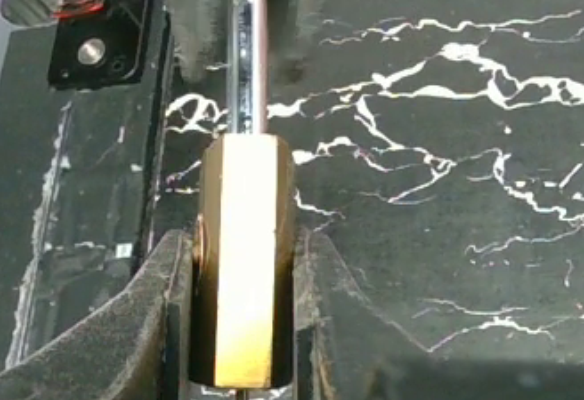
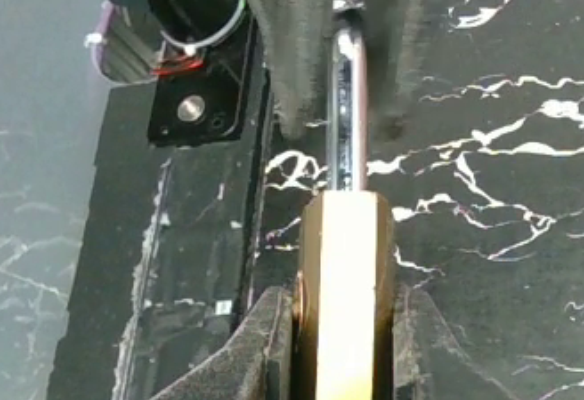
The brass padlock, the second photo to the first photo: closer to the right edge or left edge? Left edge
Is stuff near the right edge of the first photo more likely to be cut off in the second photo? Yes
